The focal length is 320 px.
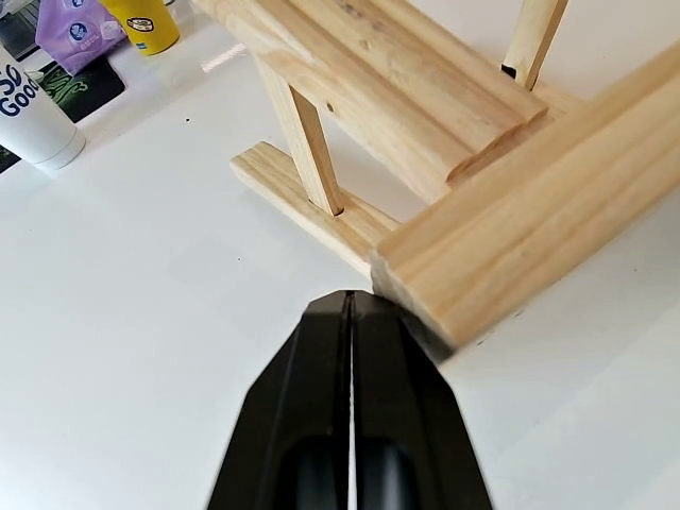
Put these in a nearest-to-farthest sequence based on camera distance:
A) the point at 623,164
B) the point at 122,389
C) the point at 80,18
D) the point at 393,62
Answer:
the point at 623,164 → the point at 393,62 → the point at 122,389 → the point at 80,18

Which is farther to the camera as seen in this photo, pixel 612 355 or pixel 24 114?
pixel 24 114

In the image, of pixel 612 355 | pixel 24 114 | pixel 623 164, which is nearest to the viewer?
pixel 623 164

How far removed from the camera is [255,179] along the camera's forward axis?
254mm

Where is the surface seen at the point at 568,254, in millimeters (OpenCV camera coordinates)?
(50, -5, 72)

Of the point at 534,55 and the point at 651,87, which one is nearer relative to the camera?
the point at 651,87

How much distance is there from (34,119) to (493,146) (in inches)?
19.01

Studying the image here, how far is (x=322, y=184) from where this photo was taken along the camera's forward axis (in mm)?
189

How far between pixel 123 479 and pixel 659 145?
28.4cm

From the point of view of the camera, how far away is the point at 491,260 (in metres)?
0.07

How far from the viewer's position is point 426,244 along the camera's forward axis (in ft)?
0.24

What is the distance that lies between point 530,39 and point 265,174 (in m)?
0.19

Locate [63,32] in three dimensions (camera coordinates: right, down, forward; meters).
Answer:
(-0.423, -0.367, 0.469)

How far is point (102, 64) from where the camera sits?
0.50 metres

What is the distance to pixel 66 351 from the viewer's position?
0.25 meters

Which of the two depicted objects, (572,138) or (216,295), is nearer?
(572,138)

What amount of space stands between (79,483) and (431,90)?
282 millimetres

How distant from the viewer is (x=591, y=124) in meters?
0.08

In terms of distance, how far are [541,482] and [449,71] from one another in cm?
18.2

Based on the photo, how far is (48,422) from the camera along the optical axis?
0.22m

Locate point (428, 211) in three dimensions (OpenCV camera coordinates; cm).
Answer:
(2.0, -1.6, 7.7)

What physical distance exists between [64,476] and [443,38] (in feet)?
1.00

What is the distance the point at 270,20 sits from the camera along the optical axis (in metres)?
0.12
